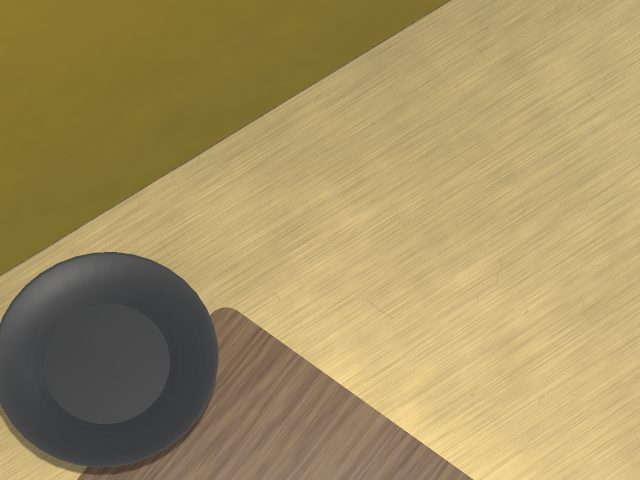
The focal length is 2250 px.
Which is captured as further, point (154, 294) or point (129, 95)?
point (129, 95)

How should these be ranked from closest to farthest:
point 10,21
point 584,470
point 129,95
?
point 584,470, point 10,21, point 129,95

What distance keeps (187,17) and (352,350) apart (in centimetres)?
46.7

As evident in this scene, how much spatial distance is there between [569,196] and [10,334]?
0.418m

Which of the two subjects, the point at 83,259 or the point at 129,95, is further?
the point at 129,95

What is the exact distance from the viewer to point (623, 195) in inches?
65.09

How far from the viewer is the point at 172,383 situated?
1591mm

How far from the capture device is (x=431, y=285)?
64.04 inches

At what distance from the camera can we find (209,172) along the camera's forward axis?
65.21 inches

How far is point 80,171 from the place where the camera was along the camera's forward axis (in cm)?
209.9

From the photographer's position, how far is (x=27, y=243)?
2.166 meters

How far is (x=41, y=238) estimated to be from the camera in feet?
7.142

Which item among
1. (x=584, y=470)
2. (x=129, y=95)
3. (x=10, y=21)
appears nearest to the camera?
(x=584, y=470)

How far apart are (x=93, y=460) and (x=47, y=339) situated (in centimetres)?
10.0

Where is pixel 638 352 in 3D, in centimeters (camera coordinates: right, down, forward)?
(22.8, 8.0, 161.0)

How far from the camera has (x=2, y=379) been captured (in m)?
1.581

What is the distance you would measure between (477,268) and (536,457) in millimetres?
146

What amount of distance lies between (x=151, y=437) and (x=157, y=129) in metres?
0.608

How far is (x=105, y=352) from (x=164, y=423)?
0.070m

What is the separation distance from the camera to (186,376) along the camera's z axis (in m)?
1.589

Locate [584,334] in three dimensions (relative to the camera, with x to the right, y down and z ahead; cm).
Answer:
(18.9, 6.8, 161.4)

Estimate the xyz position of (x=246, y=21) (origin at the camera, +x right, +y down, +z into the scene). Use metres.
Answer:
(-0.067, -0.198, 2.044)
